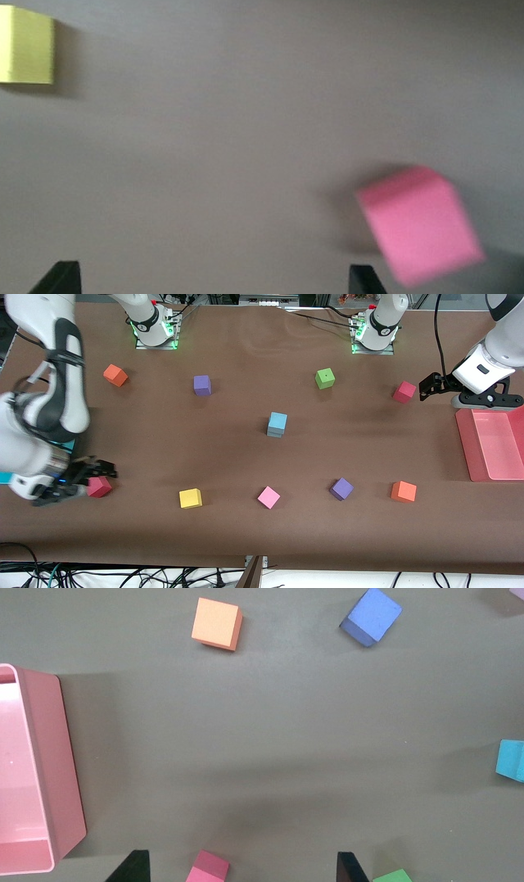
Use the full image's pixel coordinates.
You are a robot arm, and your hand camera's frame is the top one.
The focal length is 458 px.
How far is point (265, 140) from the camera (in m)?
0.391
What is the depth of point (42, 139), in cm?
41.2
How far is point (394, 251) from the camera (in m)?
0.326
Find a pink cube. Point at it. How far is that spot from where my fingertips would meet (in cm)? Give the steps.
Where the fingertips would meet: at (218, 274), depth ~ 16.4 cm
Pink cube: at (420, 225), depth ~ 32.2 cm
Forward = object depth - fingertip depth = 32.2 - 16.4 = 15.8 cm
Right of the fingertips ~ 13.2 cm
Down from the fingertips ~ 2.3 cm
Total distance = sqrt(forward**2 + right**2 + down**2) = sqrt(15.8**2 + 13.2**2 + 2.3**2) = 20.7 cm
